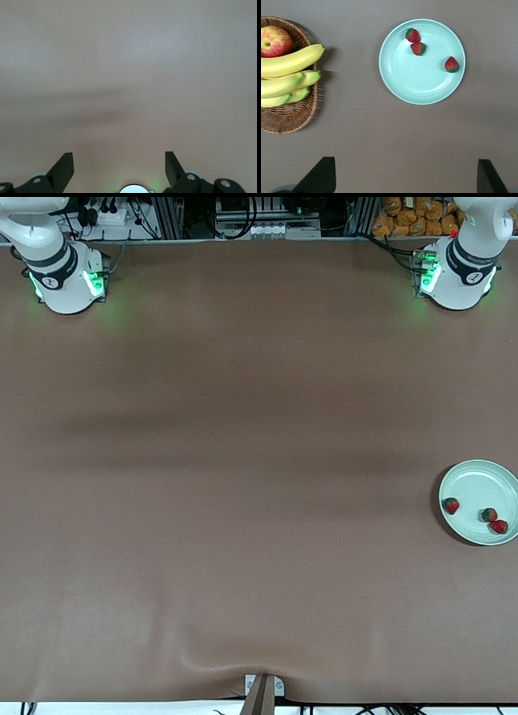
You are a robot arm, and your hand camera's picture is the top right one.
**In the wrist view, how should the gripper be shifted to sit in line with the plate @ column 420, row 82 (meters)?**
Move 0.006 m right and 0.024 m up to align with the plate @ column 420, row 82.

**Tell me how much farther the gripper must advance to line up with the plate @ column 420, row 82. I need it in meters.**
About 0.420 m along the axis.

